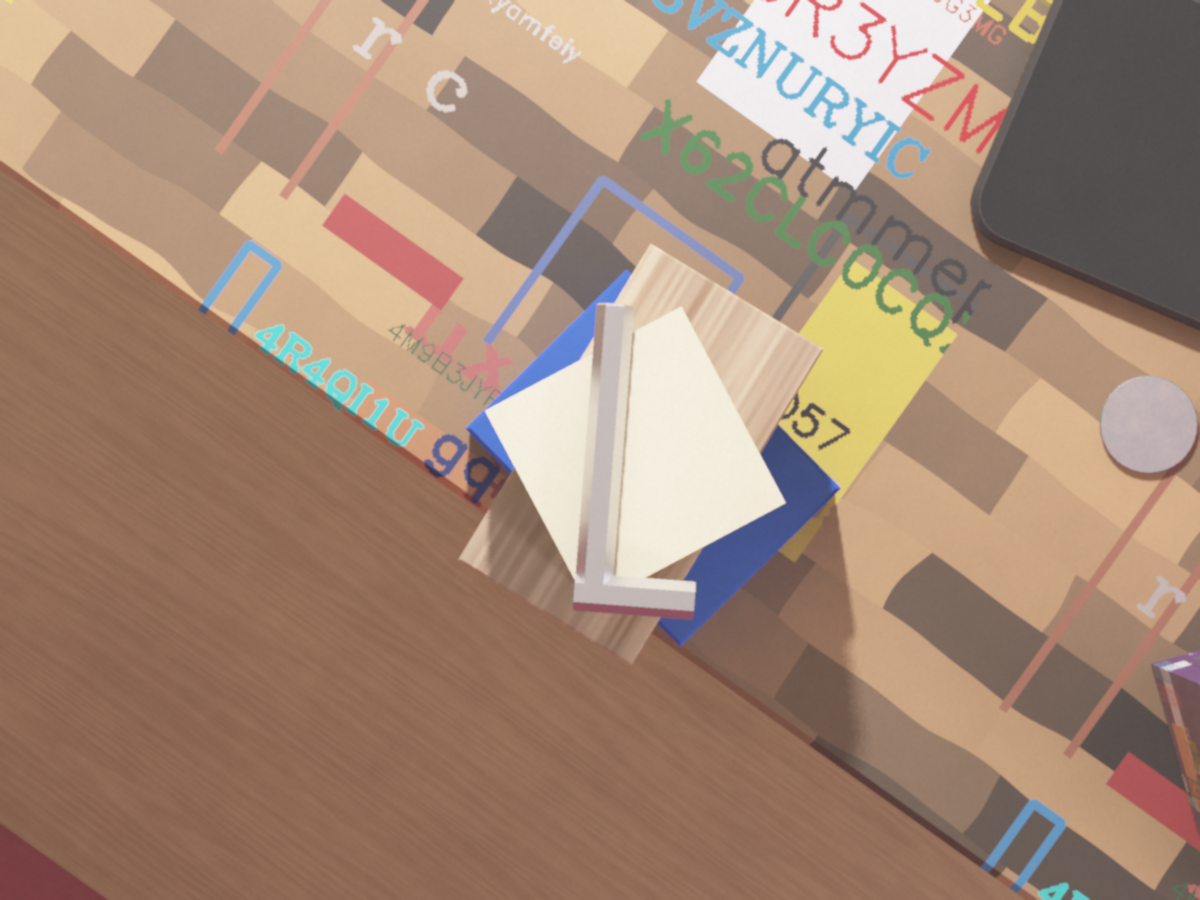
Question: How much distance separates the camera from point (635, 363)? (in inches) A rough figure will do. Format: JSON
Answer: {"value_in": 34}

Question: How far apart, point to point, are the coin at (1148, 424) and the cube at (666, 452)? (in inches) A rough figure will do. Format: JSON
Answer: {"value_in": 7}

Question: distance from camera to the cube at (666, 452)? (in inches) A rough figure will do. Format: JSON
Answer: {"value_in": 34}

